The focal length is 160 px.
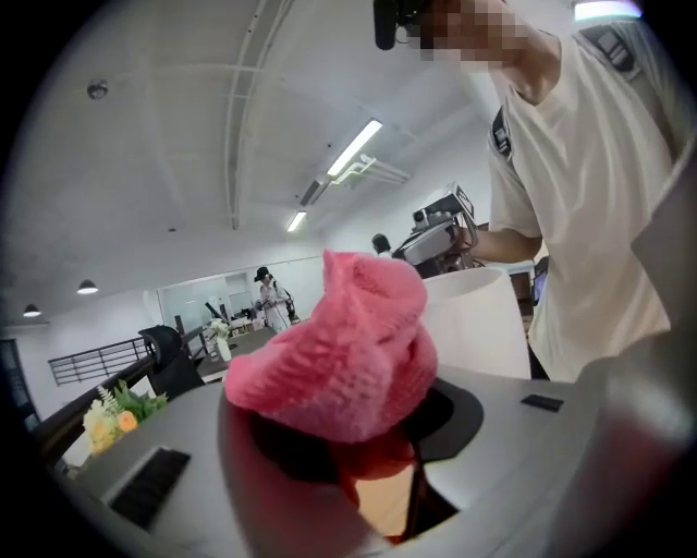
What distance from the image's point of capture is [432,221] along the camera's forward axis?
0.243 m

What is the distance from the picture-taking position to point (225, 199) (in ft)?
9.160

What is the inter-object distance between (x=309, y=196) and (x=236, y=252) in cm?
286.1

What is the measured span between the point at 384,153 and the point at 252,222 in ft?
12.763

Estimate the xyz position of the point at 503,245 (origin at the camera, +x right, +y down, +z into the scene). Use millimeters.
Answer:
(323, -66, 297)

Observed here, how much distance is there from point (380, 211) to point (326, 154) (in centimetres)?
168.6

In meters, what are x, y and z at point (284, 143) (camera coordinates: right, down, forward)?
(-1.179, -2.064, 2.017)

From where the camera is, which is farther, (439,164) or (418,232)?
(439,164)

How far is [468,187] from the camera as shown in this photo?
2193mm

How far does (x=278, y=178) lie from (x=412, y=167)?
2.646 meters

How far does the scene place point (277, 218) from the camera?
428.9 cm

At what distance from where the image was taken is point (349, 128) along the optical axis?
2.011 metres

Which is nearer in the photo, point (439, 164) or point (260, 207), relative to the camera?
point (439, 164)

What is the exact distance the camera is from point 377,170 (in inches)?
98.40

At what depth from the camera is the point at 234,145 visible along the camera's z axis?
163.7 cm

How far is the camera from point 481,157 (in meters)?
1.881

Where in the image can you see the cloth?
(349, 349)

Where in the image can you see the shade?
(478, 322)

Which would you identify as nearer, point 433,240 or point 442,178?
point 433,240
